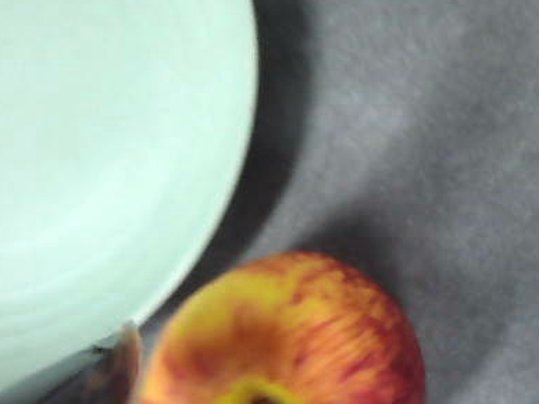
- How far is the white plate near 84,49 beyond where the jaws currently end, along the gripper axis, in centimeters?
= 9.7
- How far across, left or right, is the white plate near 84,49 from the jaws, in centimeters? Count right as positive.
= -8.9
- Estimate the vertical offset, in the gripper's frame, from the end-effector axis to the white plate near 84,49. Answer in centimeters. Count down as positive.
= -5.2
